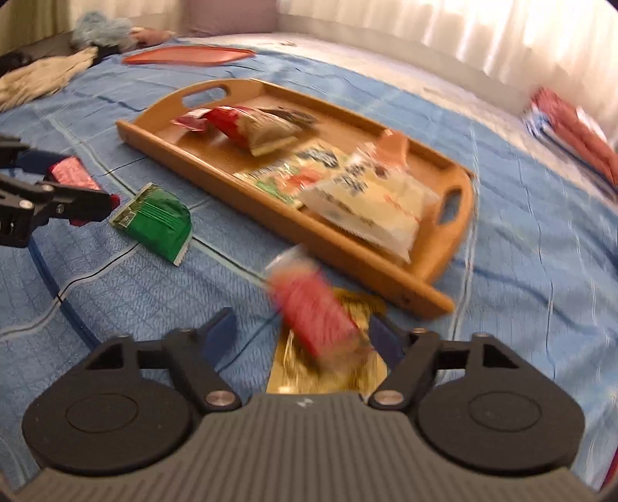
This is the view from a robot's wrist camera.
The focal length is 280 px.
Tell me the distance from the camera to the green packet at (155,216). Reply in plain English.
Around 18.0 cm.
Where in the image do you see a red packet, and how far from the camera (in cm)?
(313,309), 13.9 cm
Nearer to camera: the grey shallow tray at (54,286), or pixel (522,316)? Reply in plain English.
I don't see any grey shallow tray in this image.
